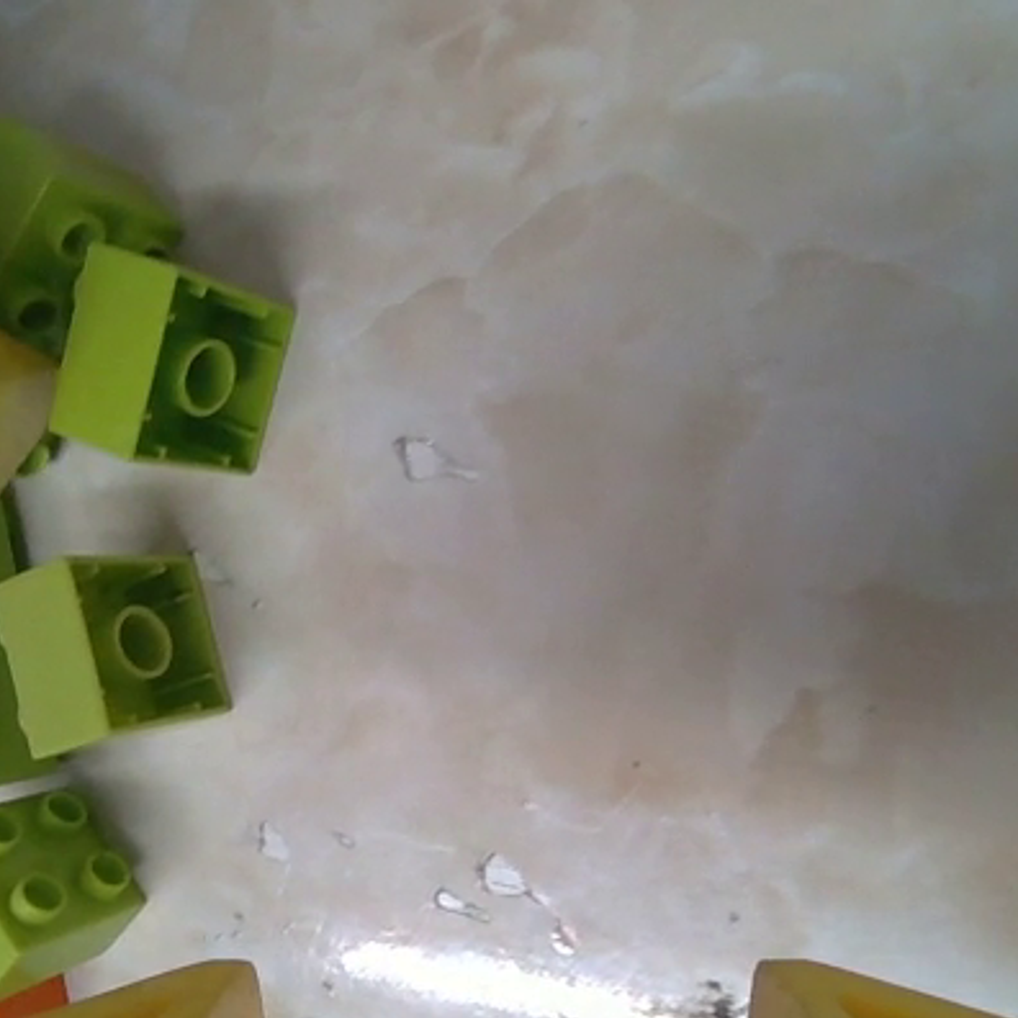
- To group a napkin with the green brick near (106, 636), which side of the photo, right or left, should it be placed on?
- Left.
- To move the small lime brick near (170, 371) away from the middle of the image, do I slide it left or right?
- Left.
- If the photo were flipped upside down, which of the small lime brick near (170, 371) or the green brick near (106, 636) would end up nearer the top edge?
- The green brick.
